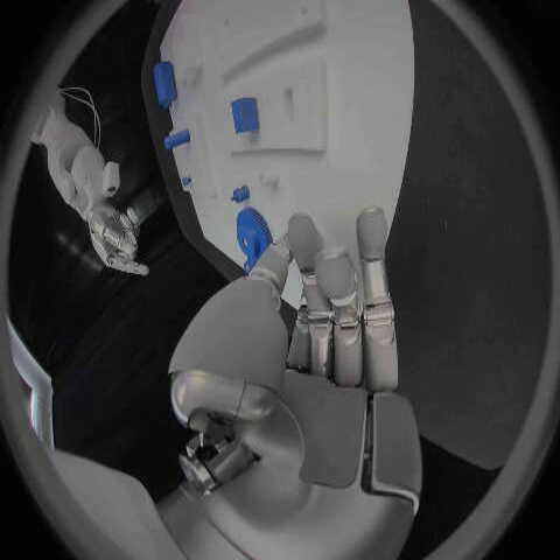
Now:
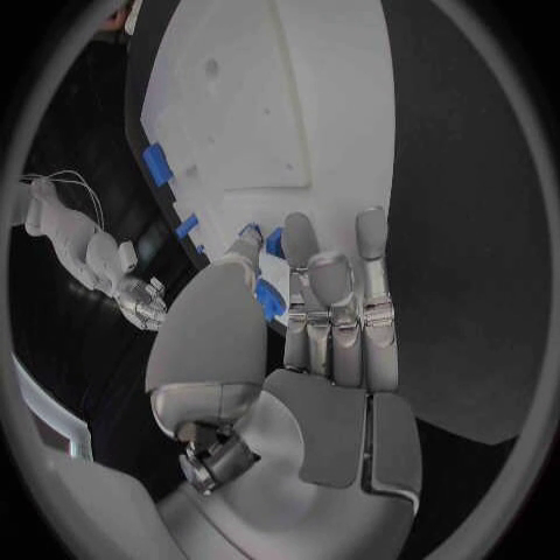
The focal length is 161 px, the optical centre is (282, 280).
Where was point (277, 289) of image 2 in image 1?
[263, 219]
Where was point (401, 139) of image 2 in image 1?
moved
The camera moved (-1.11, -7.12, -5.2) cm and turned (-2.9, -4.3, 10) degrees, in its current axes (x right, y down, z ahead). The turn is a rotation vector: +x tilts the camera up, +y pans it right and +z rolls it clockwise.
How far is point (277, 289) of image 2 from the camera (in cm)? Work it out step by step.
Same point in image 1: (263, 219)
Lens distortion: too large to triangulate
Depth ~ 22.6 cm
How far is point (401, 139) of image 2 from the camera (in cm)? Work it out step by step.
Same point in image 1: it moved, so can't triangulate
Depth ~ 5.5 cm
